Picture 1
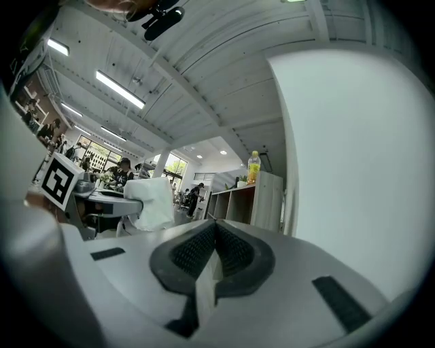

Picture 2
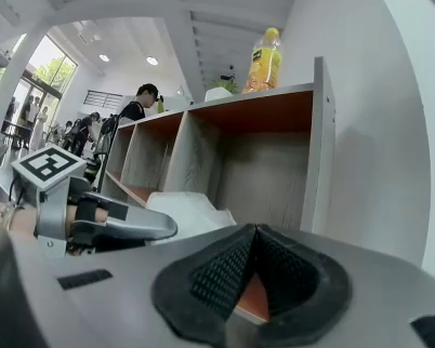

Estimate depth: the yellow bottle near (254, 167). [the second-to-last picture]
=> The picture puts the yellow bottle near (254, 167) at a depth of 495 mm.
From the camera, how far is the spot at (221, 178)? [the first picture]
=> In camera coordinates, the spot at (221, 178) has a depth of 4356 mm.
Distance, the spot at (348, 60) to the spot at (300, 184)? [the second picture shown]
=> As the crow flies, the spot at (348, 60) to the spot at (300, 184) is 318 mm.
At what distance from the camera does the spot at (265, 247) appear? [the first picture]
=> The camera is separated from the spot at (265, 247) by 54 mm.
